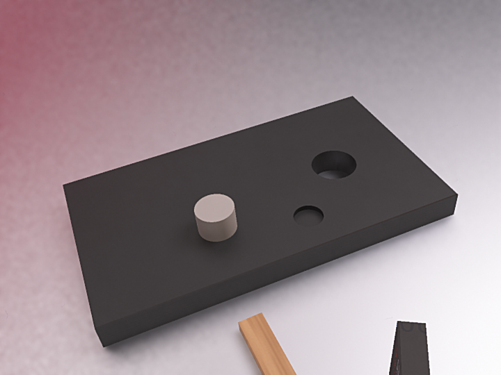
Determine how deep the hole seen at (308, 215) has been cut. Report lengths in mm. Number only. 3
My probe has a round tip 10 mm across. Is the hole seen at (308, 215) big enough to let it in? Yep.
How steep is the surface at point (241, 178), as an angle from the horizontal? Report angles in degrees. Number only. 0
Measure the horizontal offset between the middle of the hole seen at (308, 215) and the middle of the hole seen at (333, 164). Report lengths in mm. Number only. 45
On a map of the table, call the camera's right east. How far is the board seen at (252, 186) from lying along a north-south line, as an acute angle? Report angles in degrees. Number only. 72
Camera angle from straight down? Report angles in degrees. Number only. 48
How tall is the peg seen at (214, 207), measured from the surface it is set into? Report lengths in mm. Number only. 14
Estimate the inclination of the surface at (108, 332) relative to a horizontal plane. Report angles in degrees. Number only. 90
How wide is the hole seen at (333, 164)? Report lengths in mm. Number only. 26
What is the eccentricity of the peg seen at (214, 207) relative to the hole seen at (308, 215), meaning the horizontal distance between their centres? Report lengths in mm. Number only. 48
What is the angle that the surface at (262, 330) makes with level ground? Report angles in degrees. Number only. 0
